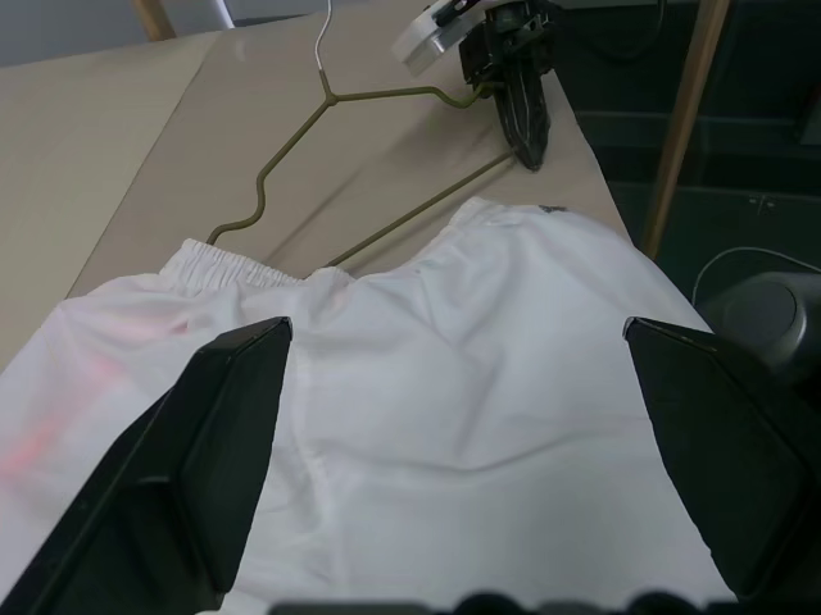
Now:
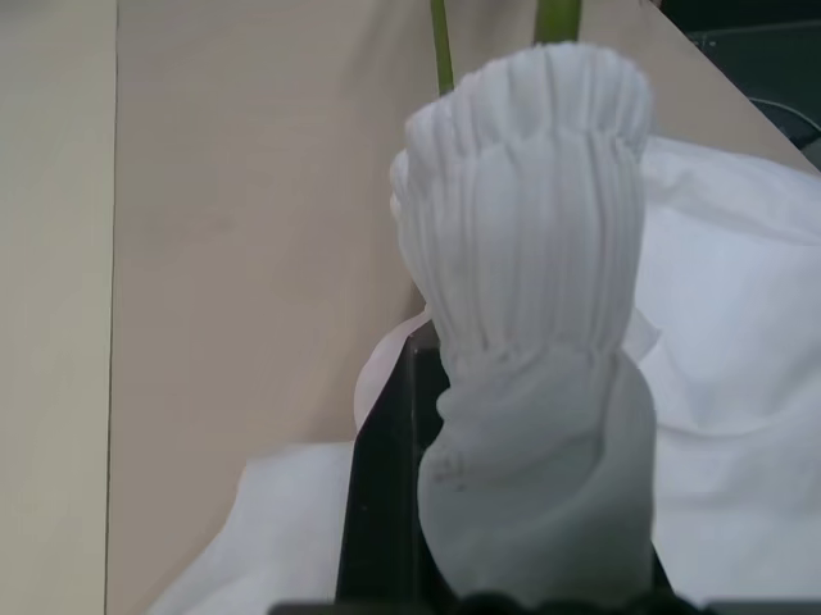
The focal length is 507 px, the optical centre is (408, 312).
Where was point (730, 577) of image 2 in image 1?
[391, 574]
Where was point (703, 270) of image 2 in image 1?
[505, 337]
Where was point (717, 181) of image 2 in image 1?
[549, 271]
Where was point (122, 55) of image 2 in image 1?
[187, 103]
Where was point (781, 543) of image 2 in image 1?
[448, 561]
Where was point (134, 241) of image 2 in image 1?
[122, 229]
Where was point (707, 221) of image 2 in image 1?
[528, 300]
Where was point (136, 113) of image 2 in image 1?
[174, 143]
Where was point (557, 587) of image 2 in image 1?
on the gripper
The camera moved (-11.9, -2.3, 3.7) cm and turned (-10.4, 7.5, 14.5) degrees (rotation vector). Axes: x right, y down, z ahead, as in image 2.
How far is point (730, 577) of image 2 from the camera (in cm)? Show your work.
Match in image 1: (391, 574)
Lens distortion: small
Corrected for the turn = (391, 574) rotated by (10.4, -7.5, -14.5) degrees = (379, 472)
Disparity in x = 379 - 730 = -351 px
Pixels from centre = 379 - 408 = -29 px
Depth = (focal length * move right - pixels from centre * move ahead) / disparity = (507 * (-11.9) - (-29) * 3.7) / (-351) = (-6033.3 - (-107.3)) / (-351) = -5926 / (-351) = 16.9 cm
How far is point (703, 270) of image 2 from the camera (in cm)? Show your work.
Match in image 1: (505, 337)
Lens distortion: small
Corrected for the turn = (505, 337) rotated by (10.4, -7.5, -14.5) degrees = (430, 229)
Disparity in x = 430 - 703 = -273 px
Pixels from centre = 430 - 408 = 22 px
Depth = (focal length * move right - pixels from centre * move ahead) / disparity = (507 * (-11.9) - 22 * 3.7) / (-273) = (-6033.3 - 81.4) / (-273) = -6114.7 / (-273) = 22.4 cm
